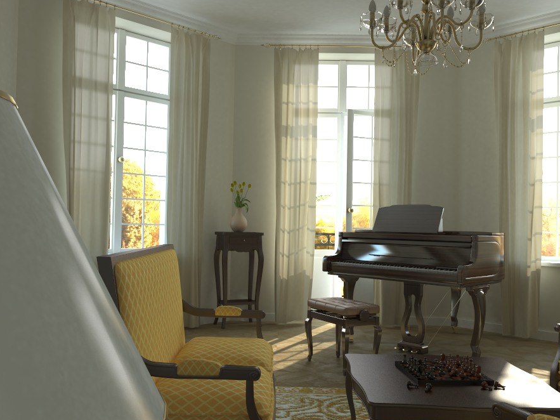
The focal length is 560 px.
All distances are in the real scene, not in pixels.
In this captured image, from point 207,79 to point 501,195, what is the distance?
143 inches

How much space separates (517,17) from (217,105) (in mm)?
3581

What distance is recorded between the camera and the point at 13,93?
5162mm

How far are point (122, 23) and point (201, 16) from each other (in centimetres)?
90

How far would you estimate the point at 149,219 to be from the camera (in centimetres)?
660

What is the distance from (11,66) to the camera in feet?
16.7

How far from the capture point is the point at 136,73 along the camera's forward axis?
6487mm

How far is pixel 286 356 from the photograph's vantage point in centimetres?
522

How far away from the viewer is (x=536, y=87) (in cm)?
628

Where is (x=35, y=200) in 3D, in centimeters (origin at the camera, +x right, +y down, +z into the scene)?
(-11, 0, 26)

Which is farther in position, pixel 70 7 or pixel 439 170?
pixel 439 170

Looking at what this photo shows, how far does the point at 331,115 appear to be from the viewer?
7.43 metres

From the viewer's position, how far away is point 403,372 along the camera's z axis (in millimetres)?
2831

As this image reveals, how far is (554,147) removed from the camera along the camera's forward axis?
6614mm

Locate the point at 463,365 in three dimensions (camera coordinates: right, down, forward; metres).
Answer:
(0.93, 0.78, 2.88)

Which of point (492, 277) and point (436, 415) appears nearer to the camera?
point (436, 415)

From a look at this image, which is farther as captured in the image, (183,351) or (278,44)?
(278,44)

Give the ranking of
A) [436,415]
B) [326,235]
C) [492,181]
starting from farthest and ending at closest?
[326,235]
[492,181]
[436,415]

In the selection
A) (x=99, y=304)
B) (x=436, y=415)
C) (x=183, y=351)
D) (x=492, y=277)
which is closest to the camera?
(x=99, y=304)

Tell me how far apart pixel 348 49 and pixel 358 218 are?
7.05 feet

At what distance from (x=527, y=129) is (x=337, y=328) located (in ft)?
10.5

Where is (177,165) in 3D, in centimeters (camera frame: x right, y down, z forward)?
(-116, -50, 632)

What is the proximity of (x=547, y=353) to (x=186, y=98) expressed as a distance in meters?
4.64
